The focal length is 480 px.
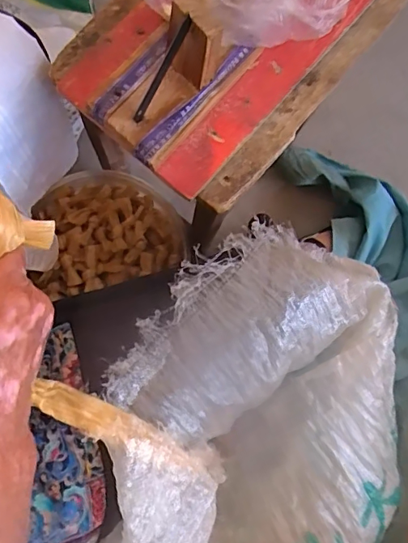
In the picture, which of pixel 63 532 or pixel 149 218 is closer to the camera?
pixel 63 532

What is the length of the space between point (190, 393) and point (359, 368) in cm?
19.5

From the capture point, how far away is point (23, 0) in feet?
2.380

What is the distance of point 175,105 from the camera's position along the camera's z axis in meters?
0.413

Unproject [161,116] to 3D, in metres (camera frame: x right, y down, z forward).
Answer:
(-0.038, -0.138, 0.412)

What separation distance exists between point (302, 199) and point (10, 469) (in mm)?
746

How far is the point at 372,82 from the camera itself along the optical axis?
3.016 feet

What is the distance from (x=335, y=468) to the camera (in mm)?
502

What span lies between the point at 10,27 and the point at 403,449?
74.8 centimetres

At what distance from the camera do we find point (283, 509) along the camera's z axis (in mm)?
516

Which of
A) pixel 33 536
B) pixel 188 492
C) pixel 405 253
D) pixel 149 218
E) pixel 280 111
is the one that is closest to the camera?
pixel 33 536

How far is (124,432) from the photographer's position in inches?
13.52

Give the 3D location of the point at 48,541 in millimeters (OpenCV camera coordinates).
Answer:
(-105, 179, 340)

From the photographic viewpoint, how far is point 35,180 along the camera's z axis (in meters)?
0.533

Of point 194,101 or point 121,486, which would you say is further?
point 194,101

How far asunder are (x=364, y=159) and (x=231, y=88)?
58.2 cm

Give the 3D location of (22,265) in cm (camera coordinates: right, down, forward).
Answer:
(-10.2, -0.4, 26.6)

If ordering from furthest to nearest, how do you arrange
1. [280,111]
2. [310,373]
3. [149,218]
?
[149,218] > [310,373] > [280,111]

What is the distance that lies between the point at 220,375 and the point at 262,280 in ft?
0.269

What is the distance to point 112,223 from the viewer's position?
64.2 centimetres

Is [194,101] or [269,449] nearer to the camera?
[194,101]

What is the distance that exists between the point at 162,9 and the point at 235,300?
0.273m

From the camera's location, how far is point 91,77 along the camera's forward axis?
17.02 inches
